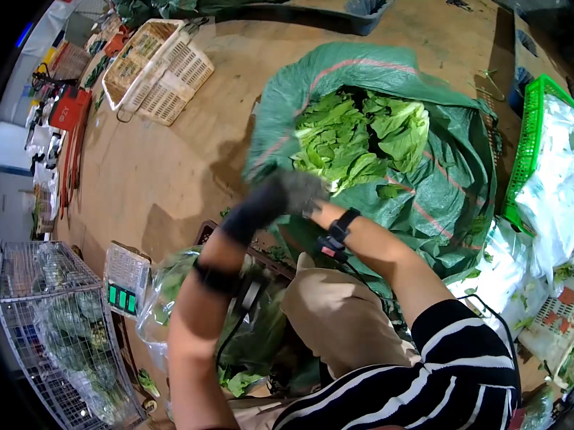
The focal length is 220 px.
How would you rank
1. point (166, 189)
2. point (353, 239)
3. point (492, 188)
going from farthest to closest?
1. point (166, 189)
2. point (492, 188)
3. point (353, 239)

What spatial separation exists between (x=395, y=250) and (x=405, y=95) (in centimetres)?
41.1

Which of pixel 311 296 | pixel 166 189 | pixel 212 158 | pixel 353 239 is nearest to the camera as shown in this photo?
pixel 311 296

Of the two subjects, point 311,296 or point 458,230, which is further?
point 458,230

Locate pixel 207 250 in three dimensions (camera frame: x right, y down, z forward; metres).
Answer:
(-0.097, 0.042, 0.252)

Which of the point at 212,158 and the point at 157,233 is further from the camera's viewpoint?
the point at 157,233

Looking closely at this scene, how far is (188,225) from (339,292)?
764 mm

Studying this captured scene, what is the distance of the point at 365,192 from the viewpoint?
0.676m

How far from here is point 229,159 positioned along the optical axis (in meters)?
0.822

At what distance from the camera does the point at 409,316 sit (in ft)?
0.795

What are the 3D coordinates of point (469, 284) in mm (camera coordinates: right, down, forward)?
(621, 243, 536)

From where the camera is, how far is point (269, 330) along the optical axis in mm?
455

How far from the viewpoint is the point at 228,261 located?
253mm

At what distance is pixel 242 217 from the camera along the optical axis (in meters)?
0.260

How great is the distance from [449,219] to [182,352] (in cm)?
78.2

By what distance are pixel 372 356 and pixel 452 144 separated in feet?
2.244

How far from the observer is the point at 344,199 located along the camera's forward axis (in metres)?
0.680

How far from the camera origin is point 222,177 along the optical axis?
2.705 ft

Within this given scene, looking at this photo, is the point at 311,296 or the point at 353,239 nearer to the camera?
the point at 311,296

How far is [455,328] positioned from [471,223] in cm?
57.7

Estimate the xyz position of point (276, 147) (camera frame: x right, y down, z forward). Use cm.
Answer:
(-2.2, -13.5, 43.0)

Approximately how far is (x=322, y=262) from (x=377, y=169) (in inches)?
13.20

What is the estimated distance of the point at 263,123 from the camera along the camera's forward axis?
432mm
